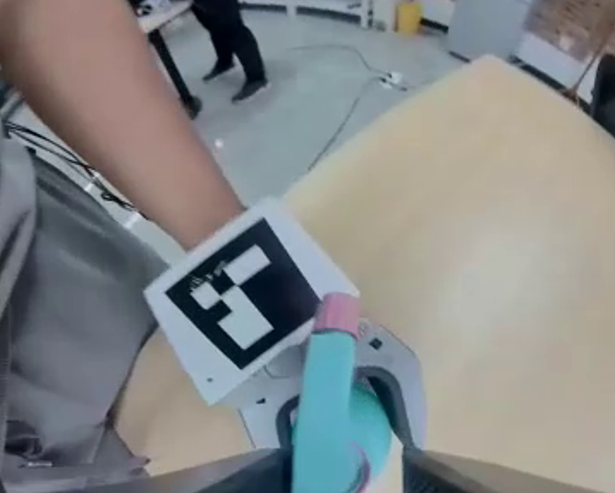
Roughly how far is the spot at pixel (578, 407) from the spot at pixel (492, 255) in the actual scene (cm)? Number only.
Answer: 22.6
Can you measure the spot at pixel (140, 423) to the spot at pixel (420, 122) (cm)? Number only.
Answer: 57.6
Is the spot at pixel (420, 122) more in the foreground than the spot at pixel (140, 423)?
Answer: Nope.
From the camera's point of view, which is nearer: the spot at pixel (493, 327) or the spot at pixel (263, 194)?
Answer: spot at pixel (493, 327)
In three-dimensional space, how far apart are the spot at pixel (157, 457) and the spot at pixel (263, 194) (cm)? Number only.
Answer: 130.8
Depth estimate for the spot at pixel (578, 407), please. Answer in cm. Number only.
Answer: 16.5
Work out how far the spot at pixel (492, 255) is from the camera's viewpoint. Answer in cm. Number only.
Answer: 27.1
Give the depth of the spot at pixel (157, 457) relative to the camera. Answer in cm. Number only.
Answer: 22.9
